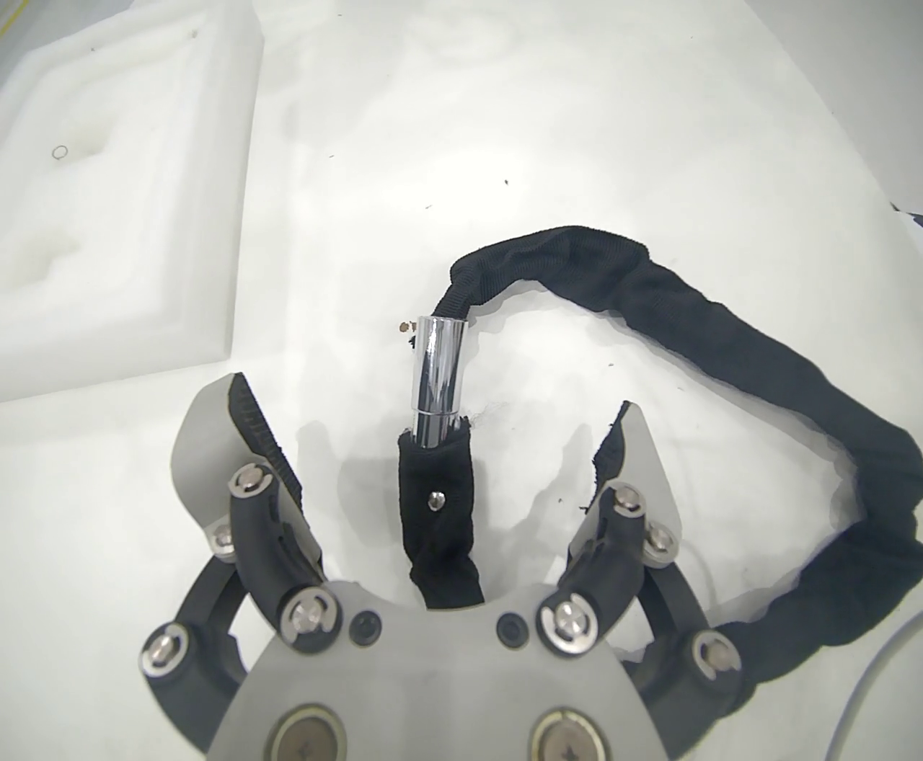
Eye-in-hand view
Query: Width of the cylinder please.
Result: 1.7 cm
